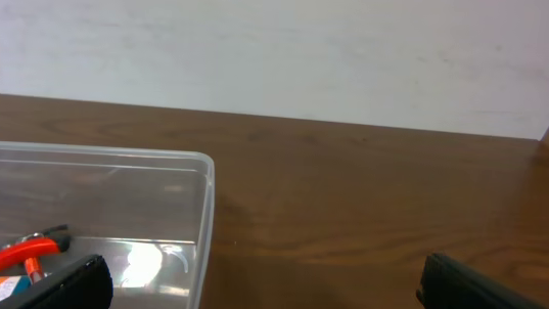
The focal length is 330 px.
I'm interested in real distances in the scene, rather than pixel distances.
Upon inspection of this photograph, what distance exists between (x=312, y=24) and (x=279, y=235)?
36.0 centimetres

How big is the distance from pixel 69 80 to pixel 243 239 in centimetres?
47.1

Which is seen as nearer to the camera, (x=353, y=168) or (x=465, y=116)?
(x=353, y=168)

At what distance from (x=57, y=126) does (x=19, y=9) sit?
20.1 cm

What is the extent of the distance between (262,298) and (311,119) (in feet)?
1.332

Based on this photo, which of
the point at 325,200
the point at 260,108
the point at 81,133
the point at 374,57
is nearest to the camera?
the point at 325,200

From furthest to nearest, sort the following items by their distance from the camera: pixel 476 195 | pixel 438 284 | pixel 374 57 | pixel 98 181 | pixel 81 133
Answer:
pixel 374 57 → pixel 81 133 → pixel 476 195 → pixel 98 181 → pixel 438 284

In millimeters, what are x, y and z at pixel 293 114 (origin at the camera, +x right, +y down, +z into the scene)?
(36, -75, 627)

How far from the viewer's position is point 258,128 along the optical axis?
57.5cm

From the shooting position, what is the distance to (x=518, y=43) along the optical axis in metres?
0.573

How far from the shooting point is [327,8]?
534 mm

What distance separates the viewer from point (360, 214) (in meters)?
0.399

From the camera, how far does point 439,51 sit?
57.5cm

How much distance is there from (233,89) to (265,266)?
1.207 ft

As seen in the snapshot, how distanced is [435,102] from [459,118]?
6.2 cm

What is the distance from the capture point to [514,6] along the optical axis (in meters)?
0.545

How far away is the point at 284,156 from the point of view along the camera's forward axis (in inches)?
19.76

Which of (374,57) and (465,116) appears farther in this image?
(465,116)

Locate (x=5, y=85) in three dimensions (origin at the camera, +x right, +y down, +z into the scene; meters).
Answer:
(-0.491, -0.126, 0.580)

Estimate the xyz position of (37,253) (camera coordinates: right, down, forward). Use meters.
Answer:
(-0.190, 0.079, 0.253)

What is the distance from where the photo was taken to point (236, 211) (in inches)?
14.93

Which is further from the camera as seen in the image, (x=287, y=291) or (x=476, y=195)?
(x=476, y=195)

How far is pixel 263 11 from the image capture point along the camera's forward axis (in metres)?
0.533
